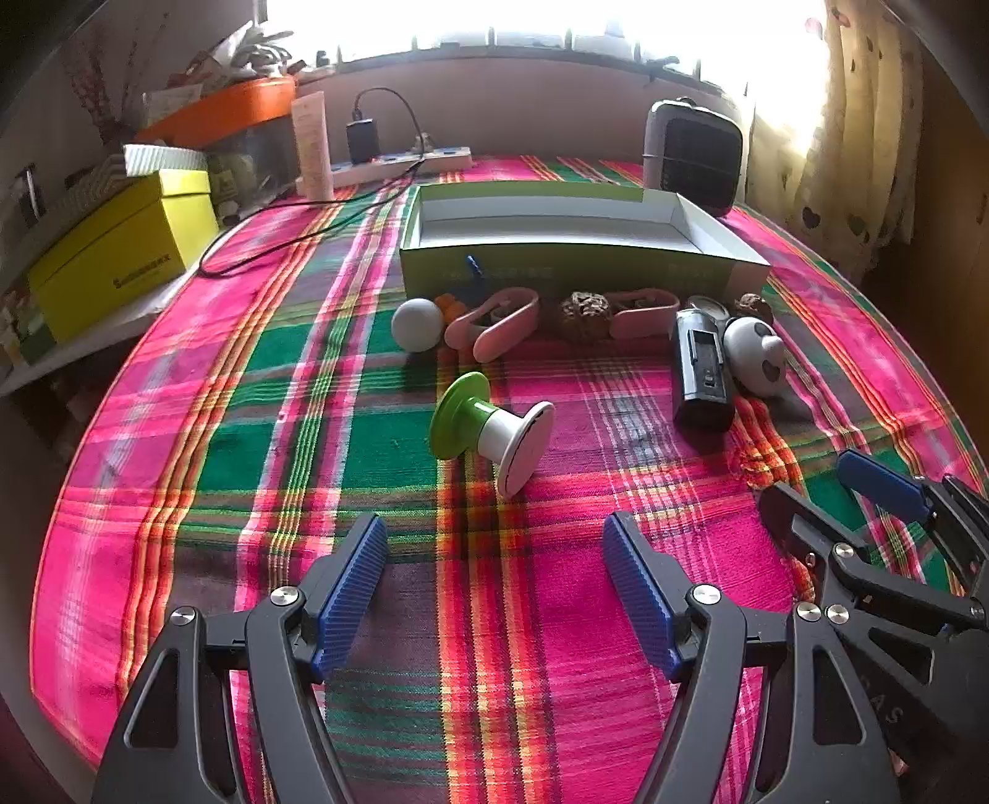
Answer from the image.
Facing the camera, which way do I nudge the green-and-white spool at pixel 491,427 so it gets nearer the panda-face ball at pixel 756,356, my right or left? Answer: left
Wedging a spacer between the charger at pixel 361,141 and the grey heater at pixel 693,154, should it be placed just left or right of the charger at pixel 361,141 in the image? Answer: right
With y growing downward, would a filter keeping objects whose y is greater than the y of the grey heater at pixel 693,154 keep the green-and-white spool at pixel 491,427? Answer: yes
Dragging both straight at the camera, does the green-and-white spool at pixel 491,427 reach it after the grey heater at pixel 693,154? Answer: no
After a quarter turn clockwise of the image, which of the white ball at pixel 418,325 or the charger at pixel 361,141 lies closer to the left edge? Answer: the white ball
Which way does the panda-face ball at pixel 756,356 slide in the picture if it's pulled toward the white ball at pixel 418,325, right or left? Answer: left
